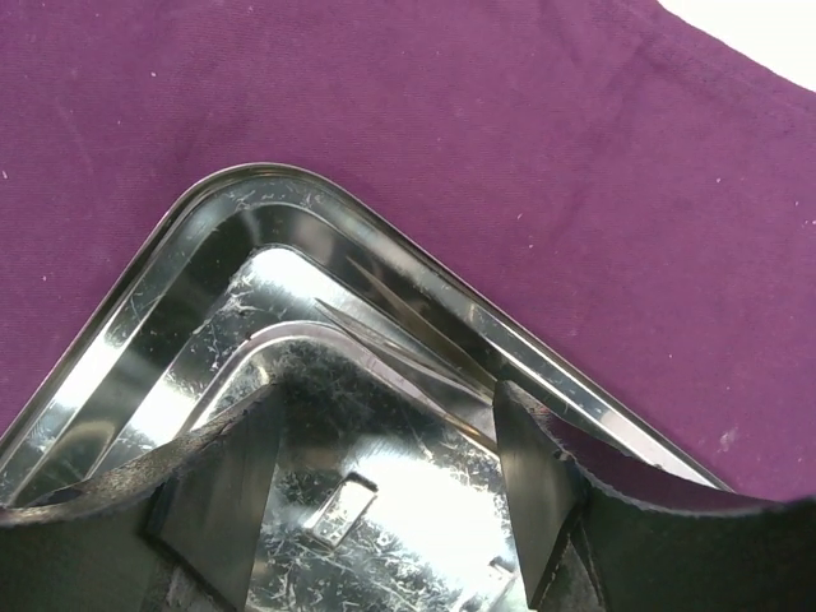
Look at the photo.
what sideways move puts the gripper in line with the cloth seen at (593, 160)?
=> right by 6.6 centimetres
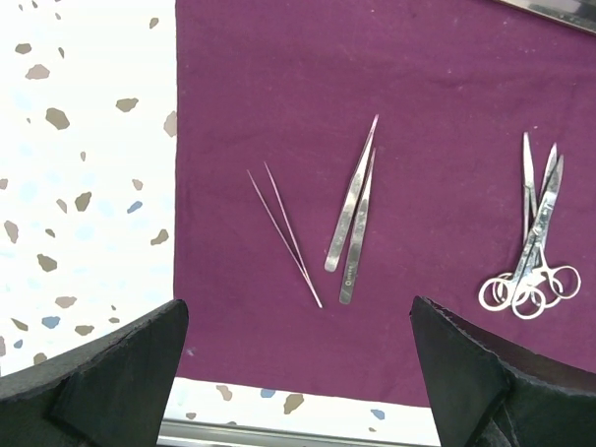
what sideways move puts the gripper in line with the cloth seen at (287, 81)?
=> left by 1.7 centimetres
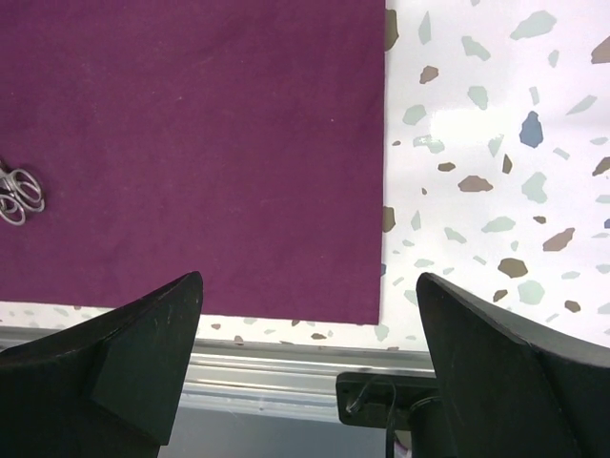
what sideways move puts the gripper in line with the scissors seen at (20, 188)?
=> left by 23.6 centimetres
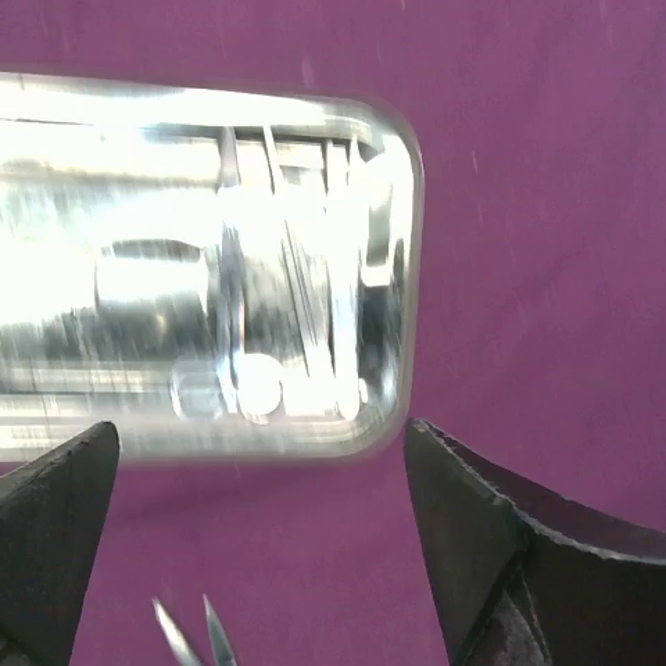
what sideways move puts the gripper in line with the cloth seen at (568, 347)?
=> right by 15.4 centimetres
